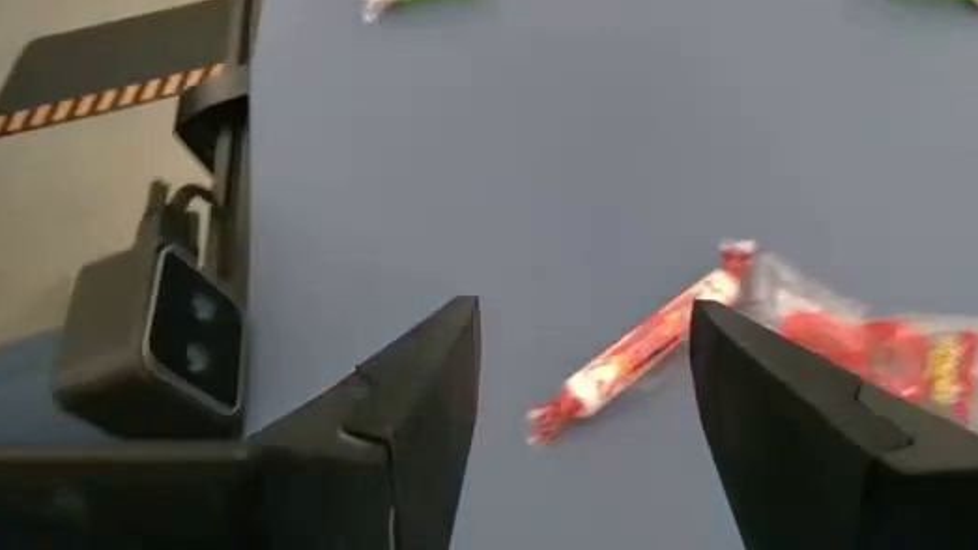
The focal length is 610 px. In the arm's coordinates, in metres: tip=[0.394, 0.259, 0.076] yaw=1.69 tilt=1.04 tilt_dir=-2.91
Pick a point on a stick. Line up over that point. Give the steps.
Stick: pixel (634, 347)
Going straight down, the gripper lands at: (628, 455)
Error right in the image ≈ 0.004 m
Error up in the image ≈ 0.028 m
Image right, in the arm's axes = (cos(yaw), sin(yaw)) = (cos(1.69), sin(1.69)) = (-0.119, 0.993)
Image up, in the arm's axes = (-sin(yaw), cos(yaw)) = (-0.993, -0.119)
Move = error right · image right + error up · image up = 0.004 · (-0.119, 0.993) + 0.028 · (-0.993, -0.119) = (-0.028, 0.001) m
New position = tip + move = (0.394, 0.259) + (-0.028, 0.001) = (0.366, 0.260) m
Length of the move = √((-0.028)² + 0.001²) = 0.028 m
Lined up already (within 0.02 m)? 0.028 ≥ 0.02, so no
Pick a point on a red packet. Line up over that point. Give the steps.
Red packet: pixel (887, 352)
Going straight down, the gripper lands at: (628, 455)
Error right in the image ≈ 0.076 m
Error up in the image ≈ 0.024 m
Image right, in the arm's axes = (cos(yaw), sin(yaw)) = (cos(1.69), sin(1.69)) = (-0.119, 0.993)
Image up, in the arm's axes = (-sin(yaw), cos(yaw)) = (-0.993, -0.119)
Move = error right · image right + error up · image up = 0.076 · (-0.119, 0.993) + 0.024 · (-0.993, -0.119) = (-0.033, 0.073) m
New position = tip + move = (0.394, 0.259) + (-0.033, 0.073) = (0.361, 0.332) m
Length of the move = √((-0.033)² + 0.073²) = 0.080 m
Lined up already (within 0.02 m)? 0.080 ≥ 0.02, so no
